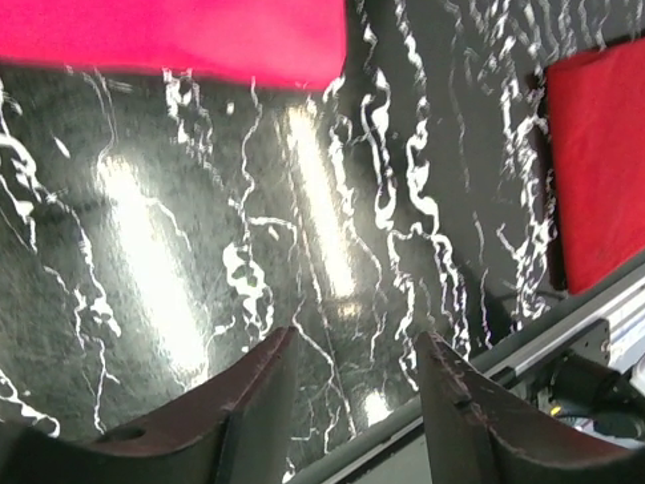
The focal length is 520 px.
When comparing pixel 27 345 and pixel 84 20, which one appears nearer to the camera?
pixel 84 20

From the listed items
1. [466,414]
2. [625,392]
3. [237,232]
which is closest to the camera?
[466,414]

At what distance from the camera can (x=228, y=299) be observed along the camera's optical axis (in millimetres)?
368

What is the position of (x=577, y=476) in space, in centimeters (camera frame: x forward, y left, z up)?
(4.2, -2.2, -2.0)

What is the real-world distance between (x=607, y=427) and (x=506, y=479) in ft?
1.75

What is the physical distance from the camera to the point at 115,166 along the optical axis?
1.048ft

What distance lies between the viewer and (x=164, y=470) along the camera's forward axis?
0.05 meters

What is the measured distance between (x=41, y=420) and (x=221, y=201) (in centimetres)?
17.3

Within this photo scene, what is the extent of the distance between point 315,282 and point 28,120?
211 mm

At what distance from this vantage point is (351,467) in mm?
455

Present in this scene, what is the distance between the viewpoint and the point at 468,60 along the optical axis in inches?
17.59

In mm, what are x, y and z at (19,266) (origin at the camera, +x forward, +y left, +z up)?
(302, 169, -14)

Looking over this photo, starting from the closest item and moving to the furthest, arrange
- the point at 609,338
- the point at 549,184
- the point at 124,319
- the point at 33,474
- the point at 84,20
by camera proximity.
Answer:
the point at 33,474
the point at 84,20
the point at 124,319
the point at 549,184
the point at 609,338

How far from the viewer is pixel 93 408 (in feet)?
1.09

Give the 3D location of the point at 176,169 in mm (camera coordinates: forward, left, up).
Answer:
(338, 92, 45)

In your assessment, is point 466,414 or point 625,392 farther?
point 625,392

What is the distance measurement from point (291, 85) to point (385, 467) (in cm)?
34.5

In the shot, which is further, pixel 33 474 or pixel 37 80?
pixel 37 80

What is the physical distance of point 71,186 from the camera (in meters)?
0.31

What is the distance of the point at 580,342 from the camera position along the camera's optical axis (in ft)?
1.96

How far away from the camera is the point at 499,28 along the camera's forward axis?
45.9 cm

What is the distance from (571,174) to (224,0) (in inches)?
15.01

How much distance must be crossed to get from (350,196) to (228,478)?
33.8 centimetres
